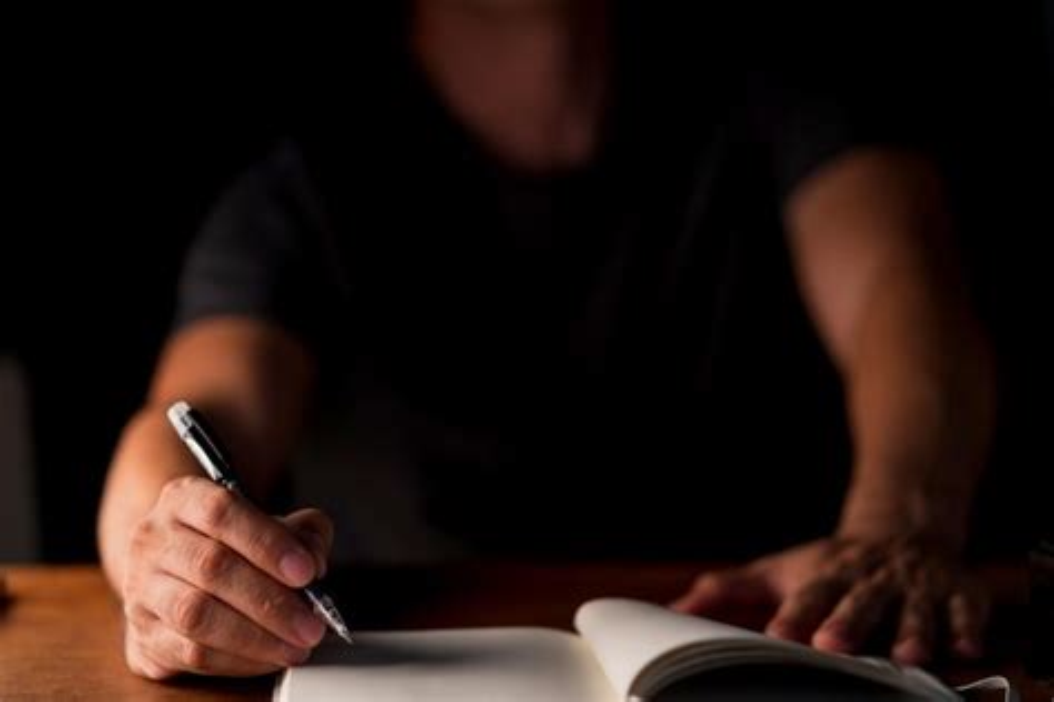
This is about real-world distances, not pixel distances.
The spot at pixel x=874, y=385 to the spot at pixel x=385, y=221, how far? 1.2 feet
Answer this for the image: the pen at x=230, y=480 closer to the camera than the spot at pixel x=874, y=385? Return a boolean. true
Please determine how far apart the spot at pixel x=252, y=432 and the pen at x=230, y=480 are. 0.9 feet
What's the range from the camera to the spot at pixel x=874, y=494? 3.7 feet
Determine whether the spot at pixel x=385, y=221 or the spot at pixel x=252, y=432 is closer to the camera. the spot at pixel x=252, y=432
